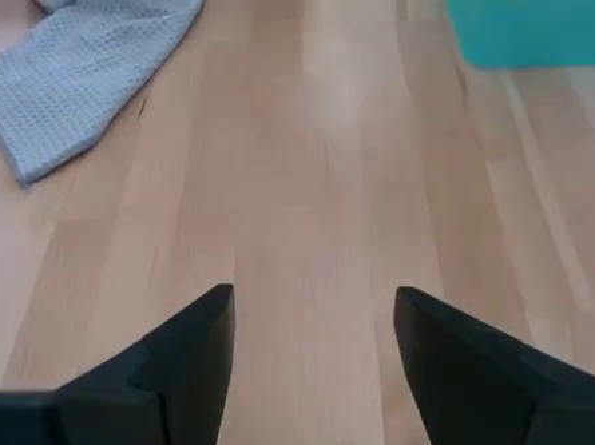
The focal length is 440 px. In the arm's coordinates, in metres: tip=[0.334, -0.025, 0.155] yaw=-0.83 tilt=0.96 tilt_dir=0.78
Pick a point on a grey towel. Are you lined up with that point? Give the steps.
Grey towel: pixel (79, 74)
Where the gripper would land, going straight down: (303, 439)
Error right in the picture ≈ -0.202 m
Error up in the picture ≈ 0.320 m
Picture right, in the arm's axes = (cos(yaw), sin(yaw)) = (cos(-0.83), sin(-0.83)) = (0.675, -0.738)
Picture up, in the arm's axes = (-sin(yaw), cos(yaw)) = (0.738, 0.675)
Move = error right × picture right + error up × picture up = -0.202 × (0.675, -0.738) + 0.320 × (0.738, 0.675) = (0.100, 0.365) m
Goal = tip + move = (0.334, -0.025) + (0.100, 0.365) = (0.434, 0.340) m
Distance to move = √(0.100² + 0.365²) = 0.378 m
Lined up (within 0.02 m)? 0.378 ≥ 0.02, so no
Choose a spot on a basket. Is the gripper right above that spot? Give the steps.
Basket: pixel (567, 31)
Where the gripper would land, going straight down: (303, 439)
Error right in the picture ≈ 0.231 m
Error up in the picture ≈ 0.301 m
Picture right, in the arm's axes = (cos(yaw), sin(yaw)) = (cos(-0.83), sin(-0.83)) = (0.675, -0.738)
Picture up, in the arm's axes = (-sin(yaw), cos(yaw)) = (0.738, 0.675)
Move = error right × picture right + error up × picture up = 0.231 × (0.675, -0.738) + 0.301 × (0.738, 0.675) = (0.378, 0.033) m
Goal = tip + move = (0.334, -0.025) + (0.378, 0.033) = (0.712, 0.008) m
Distance to move = √(0.378² + 0.033²) = 0.379 m
Lined up (within 0.02 m)? 0.379 ≥ 0.02, so no
